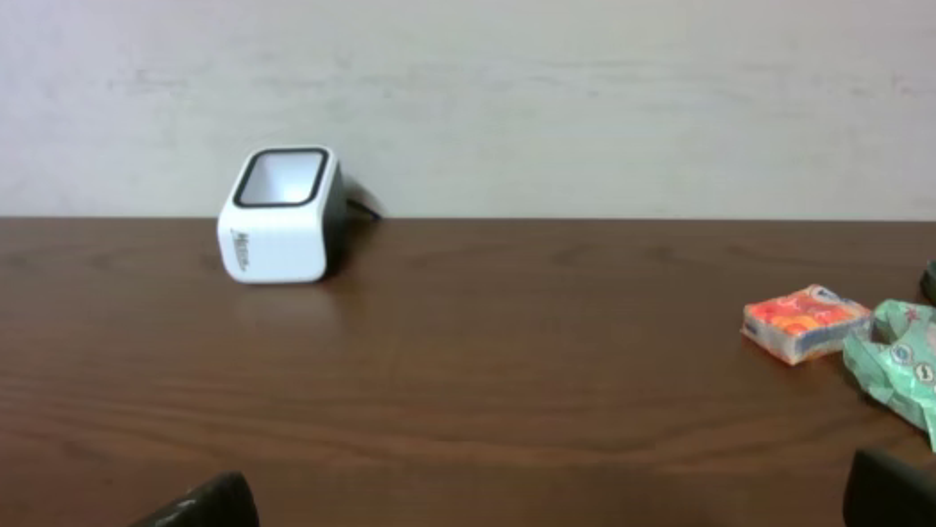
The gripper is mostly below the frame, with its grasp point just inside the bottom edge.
Q1. What is the lateral distance, with direction, from the gripper tips to the snack bag located at 801,324? Answer in a sentence.
A1. To be in line with the snack bag located at 801,324, the fingertips should slide 7.0 inches to the right.

Q2. Teleop check — nudging the hand 8.2 inches forward, would it still be short of the snack bag located at 801,324?
A2. Yes

